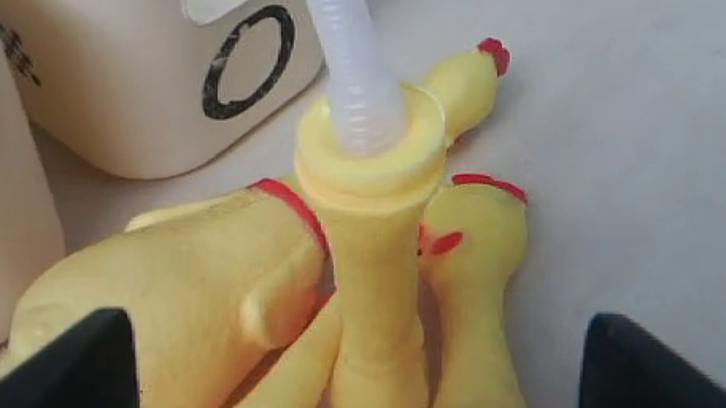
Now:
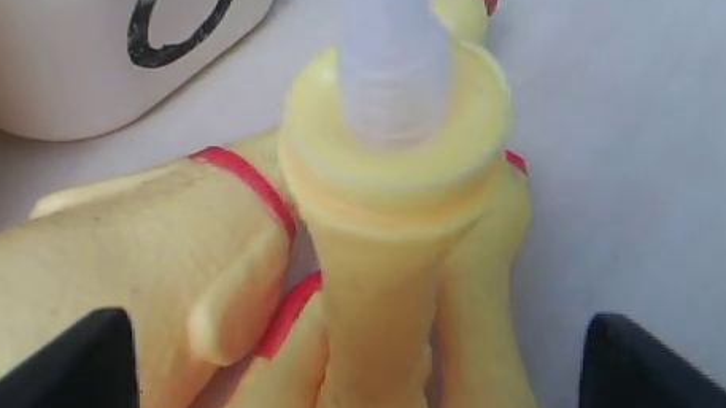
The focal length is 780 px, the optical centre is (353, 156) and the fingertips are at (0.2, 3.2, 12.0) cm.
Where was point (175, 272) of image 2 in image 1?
[232, 270]
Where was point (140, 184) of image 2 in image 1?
[209, 207]
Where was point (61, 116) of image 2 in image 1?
[149, 158]
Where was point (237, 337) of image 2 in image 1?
[280, 325]
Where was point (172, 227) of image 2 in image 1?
[231, 237]
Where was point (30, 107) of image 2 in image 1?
[126, 151]
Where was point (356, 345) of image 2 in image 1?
[355, 308]
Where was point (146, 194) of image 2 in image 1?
[213, 213]
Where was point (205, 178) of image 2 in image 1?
[258, 202]
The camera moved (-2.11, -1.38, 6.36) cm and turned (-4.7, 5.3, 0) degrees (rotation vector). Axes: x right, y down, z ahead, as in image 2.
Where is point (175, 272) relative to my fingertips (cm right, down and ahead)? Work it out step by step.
In image 1: (232, 270)
Lens distortion: small
Corrected for the turn = (232, 270) rotated by (4.7, -5.3, 0) degrees = (158, 207)
Shift in y = 207 - 272 = -65 px
Pixels from centre = 207 - 156 = 51 px
Depth = (focal length × move down - pixels from centre × move ahead) / shift = (780 × (-1.38) - 51 × 6.36) / (-65) = (-1076.4 - 324.36) / (-65) = -1400.76 / (-65) = 21.6 cm
Right of the camera = (x - centre x) × depth / focal length = (175 - 353) × 21.6 / 780 = -4.9 cm
Down from the camera = (y - centre y) × depth / focal length = (272 - 156) × 21.6 / 780 = 3.2 cm
From the fingertips = (right, down, depth) - fingertips = (-4.9, 3.2, 21.6) - (0.2, 3.2, 12.0) = (-5.1, 0.0, 9.6) cm
Between the fingers? no
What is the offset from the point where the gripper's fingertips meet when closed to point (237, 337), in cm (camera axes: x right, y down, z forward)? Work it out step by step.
In image 1: (280, 325)
Lens distortion: small
Corrected for the turn = (280, 325) rotated by (4.7, -5.3, 0) degrees = (208, 261)
Shift in y = 261 - 337 = -76 px
Pixels from centre = 261 - 156 = 105 px
Depth = (focal length × move down - pixels from centre × move ahead) / shift = (780 × (-1.38) - 105 × 6.36) / (-76) = (-1076.4 - 667.8) / (-76) = -1744.2 / (-76) = 22.9 cm
Right of the camera = (x - centre x) × depth / focal length = (237 - 353) × 22.9 / 780 = -3.4 cm
Down from the camera = (y - centre y) × depth / focal length = (337 - 156) × 22.9 / 780 = 5.3 cm
From the fingertips = (right, down, depth) - fingertips = (-3.4, 5.3, 22.9) - (0.2, 3.2, 12.0) = (-3.6, 2.1, 10.9) cm
Between the fingers? no
